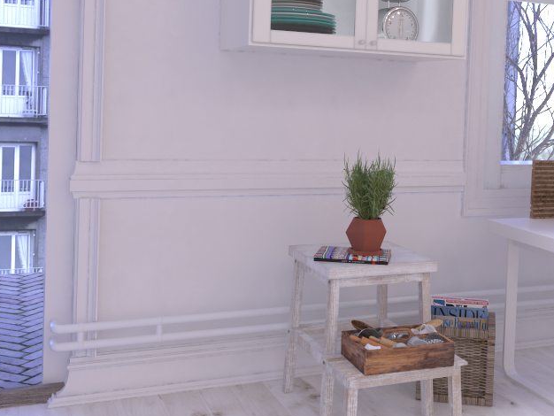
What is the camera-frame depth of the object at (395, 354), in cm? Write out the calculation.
Edge pixels: (342, 354), (454, 343)
Physical span parallel to the image plane ≈ 35.9 cm
Span in the image = √((454 - 342)² + (354 - 343)²) = 113 px
Focal length ≈ 780 px
Distance = focal length × physical span / span in the image = 780 × 35.9 / 113 = 247.8 cm
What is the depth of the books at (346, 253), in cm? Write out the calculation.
Edge pixels: (316, 252), (390, 257)
Physical span parallel to the image plane ≈ 25.4 cm
Span in the image = √((390 - 316)² + (257 - 252)²) = 74 px
Distance = focal length × physical span / span in the image = 780 × 25.4 / 74 = 267.7 cm
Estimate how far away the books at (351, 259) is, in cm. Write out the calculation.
Edge pixels: (314, 256), (389, 260)
Physical span parallel to the image plane ≈ 25.5 cm
Span in the image = √((389 - 314)² + (260 - 256)²) = 75 px
Distance = focal length × physical span / span in the image = 780 × 25.5 / 75 = 265.2 cm
